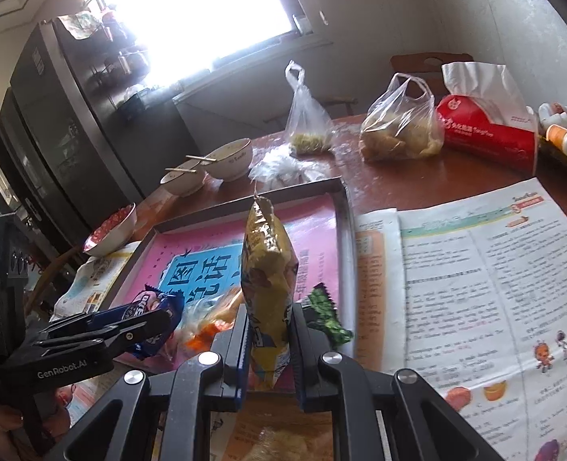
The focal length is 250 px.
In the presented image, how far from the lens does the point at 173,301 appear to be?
0.593 feet

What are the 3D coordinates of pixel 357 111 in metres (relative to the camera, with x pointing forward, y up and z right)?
(1.109, 0.608, 0.380)

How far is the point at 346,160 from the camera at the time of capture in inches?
15.73

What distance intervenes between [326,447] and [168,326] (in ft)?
0.47

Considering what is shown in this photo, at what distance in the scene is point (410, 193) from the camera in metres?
0.28

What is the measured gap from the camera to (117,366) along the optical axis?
207 millimetres

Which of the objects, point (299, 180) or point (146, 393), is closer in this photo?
point (146, 393)

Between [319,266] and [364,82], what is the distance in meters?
1.19

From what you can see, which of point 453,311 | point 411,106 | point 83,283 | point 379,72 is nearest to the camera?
point 453,311

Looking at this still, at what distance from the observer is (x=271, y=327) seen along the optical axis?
0.10 meters

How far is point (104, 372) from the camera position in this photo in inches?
3.78

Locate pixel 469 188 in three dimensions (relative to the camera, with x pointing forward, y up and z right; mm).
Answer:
(243, 57, 234)

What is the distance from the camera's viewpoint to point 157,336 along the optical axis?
0.16 m

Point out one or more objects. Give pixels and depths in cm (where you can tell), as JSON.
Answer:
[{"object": "red tissue pack", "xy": [487, 127]}, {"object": "yellow-gold snack pack", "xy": [268, 279], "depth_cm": 8.6}, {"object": "green pack", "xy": [326, 316], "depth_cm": 16.1}]

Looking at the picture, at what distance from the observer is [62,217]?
1.05 m

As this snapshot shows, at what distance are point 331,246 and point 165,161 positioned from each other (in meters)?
1.14

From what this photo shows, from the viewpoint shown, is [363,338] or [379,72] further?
[379,72]

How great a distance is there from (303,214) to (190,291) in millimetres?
157
